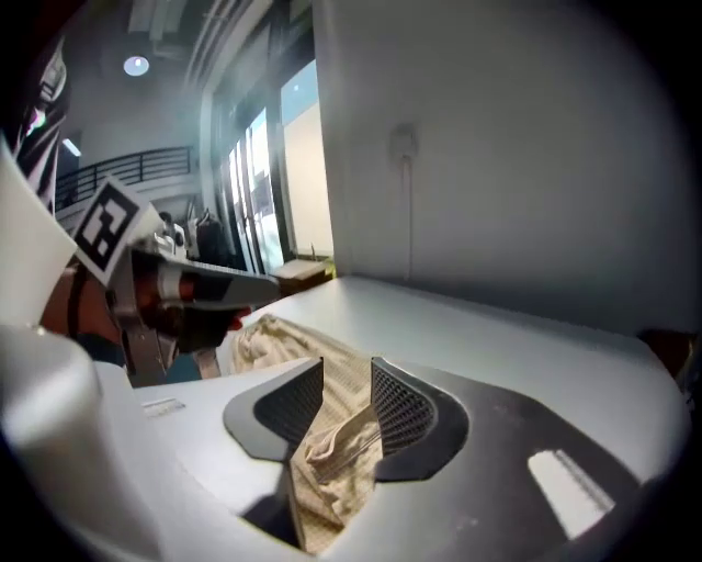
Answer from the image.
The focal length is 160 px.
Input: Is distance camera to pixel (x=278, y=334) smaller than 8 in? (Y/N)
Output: N.
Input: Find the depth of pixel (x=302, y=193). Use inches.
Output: 49.7
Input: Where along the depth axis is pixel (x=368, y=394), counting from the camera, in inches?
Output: 9.0
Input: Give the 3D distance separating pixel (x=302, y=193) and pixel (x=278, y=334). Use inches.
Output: 49.0
